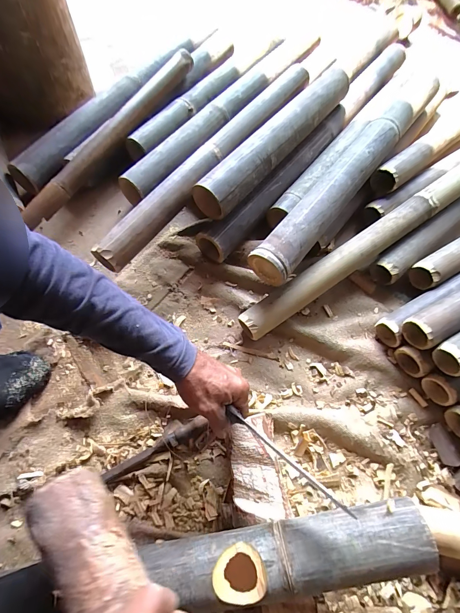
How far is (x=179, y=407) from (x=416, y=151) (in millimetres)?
710

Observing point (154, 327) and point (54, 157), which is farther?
point (54, 157)

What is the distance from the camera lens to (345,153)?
2.067 ft

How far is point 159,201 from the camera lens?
0.549m

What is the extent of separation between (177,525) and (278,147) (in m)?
0.666

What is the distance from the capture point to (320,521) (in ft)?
1.212

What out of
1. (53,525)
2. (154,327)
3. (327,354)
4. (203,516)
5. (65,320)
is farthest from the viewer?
(327,354)

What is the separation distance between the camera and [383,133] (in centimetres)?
61.9

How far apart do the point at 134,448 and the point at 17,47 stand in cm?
81.0

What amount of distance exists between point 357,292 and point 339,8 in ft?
3.313

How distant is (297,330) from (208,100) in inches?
23.56

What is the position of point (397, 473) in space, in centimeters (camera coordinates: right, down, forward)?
(25.9, 25.9, 47.8)

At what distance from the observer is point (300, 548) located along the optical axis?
0.347 meters

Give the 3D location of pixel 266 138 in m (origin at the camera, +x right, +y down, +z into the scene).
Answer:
(0.070, -0.325, 0.597)

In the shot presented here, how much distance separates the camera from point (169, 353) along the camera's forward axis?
368 millimetres

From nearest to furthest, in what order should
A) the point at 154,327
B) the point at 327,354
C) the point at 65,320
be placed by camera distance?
the point at 65,320
the point at 154,327
the point at 327,354

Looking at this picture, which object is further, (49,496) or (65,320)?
(65,320)

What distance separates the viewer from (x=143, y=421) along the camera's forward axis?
1.657 ft

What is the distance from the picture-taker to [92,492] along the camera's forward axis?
0.999 ft

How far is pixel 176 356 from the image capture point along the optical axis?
1.223ft

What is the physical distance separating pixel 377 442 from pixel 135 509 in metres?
0.381

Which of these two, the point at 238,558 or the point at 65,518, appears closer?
the point at 65,518

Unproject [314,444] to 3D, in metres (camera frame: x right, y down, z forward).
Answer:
(0.136, 0.222, 0.496)
